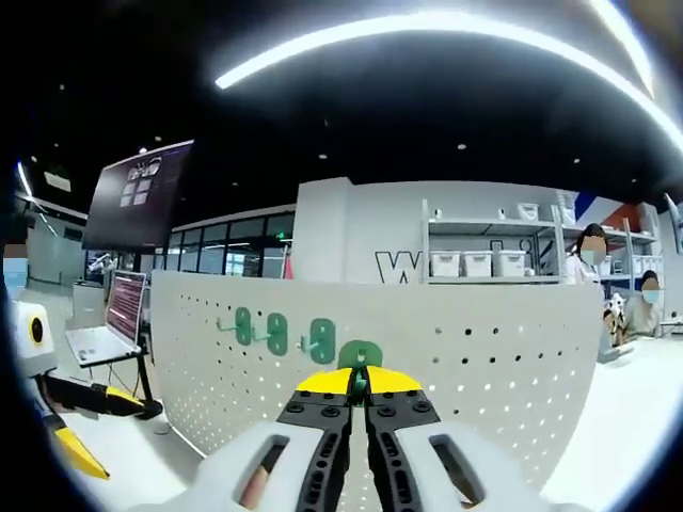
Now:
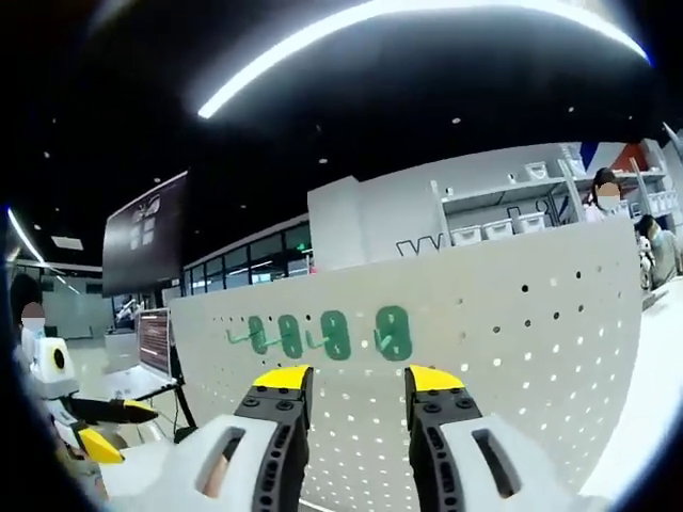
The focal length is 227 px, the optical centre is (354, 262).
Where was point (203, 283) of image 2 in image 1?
[178, 251]
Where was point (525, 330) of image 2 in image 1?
[489, 365]
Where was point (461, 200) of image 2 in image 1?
[447, 223]
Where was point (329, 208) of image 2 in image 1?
[317, 204]
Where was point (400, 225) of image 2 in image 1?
[383, 235]
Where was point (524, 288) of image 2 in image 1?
[495, 330]
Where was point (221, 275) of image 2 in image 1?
[197, 247]
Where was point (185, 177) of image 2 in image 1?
[189, 146]
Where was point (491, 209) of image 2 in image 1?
[474, 238]
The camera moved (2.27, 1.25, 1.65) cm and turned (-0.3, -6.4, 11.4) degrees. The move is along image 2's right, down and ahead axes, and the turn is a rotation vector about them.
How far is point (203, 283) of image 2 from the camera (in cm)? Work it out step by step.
In image 1: (178, 251)
Lens distortion: too large to triangulate
Depth by eye ≈ 482.0 cm
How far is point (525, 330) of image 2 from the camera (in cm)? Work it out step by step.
In image 1: (489, 365)
Lens distortion: too large to triangulate
Depth by eye ≈ 12.4 cm
